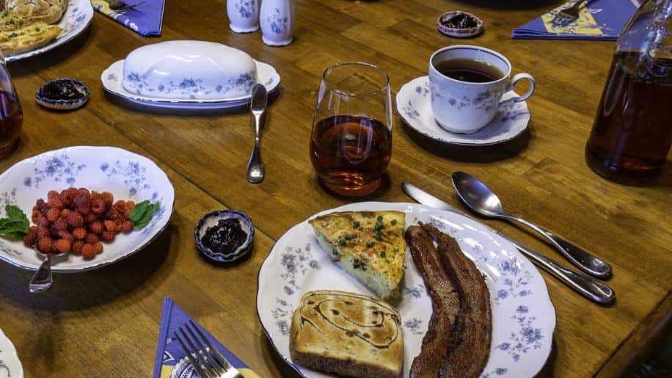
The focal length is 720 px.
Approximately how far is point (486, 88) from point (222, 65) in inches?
15.7

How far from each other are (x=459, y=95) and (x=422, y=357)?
430mm

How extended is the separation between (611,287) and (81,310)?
626mm

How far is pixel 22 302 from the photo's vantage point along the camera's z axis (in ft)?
2.65

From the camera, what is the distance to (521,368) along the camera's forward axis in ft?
2.54

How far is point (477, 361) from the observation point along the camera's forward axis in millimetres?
787

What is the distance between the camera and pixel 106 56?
1.26 meters

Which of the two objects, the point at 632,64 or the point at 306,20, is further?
the point at 306,20

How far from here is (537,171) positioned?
108cm

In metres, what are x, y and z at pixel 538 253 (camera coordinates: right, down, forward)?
(0.25, 0.08, 0.94)

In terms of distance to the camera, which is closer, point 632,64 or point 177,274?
point 177,274

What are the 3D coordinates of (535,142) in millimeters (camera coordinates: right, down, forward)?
(301, -72, 1142)

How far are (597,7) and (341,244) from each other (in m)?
0.89

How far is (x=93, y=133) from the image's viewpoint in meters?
1.08

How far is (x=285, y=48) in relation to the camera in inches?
51.9

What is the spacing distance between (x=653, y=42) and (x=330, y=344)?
636 mm

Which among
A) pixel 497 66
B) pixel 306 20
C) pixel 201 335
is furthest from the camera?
pixel 306 20

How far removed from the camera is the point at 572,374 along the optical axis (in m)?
0.80

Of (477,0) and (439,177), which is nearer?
(439,177)

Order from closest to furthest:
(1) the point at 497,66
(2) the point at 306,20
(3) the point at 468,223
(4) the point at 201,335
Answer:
(4) the point at 201,335 → (3) the point at 468,223 → (1) the point at 497,66 → (2) the point at 306,20

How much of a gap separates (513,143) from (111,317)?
66 cm

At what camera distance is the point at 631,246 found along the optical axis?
0.97 meters

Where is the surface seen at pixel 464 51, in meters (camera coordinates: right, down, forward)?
(0.20, -0.21, 1.14)
